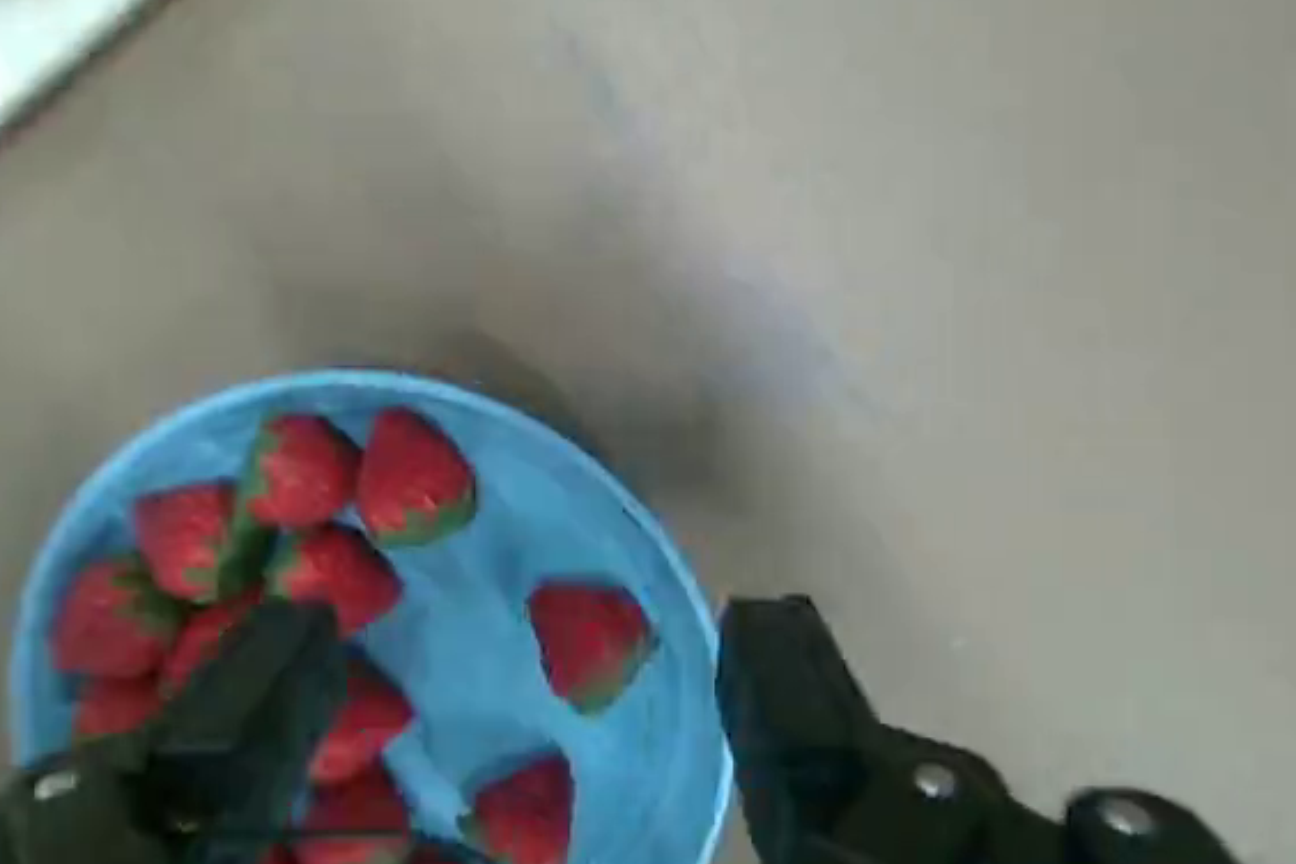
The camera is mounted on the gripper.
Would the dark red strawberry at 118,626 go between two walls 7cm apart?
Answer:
Yes
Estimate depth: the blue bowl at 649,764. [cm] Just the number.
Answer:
25.3
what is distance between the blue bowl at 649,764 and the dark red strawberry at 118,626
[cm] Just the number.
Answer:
15.0
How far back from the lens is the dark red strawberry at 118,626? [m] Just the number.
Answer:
0.234
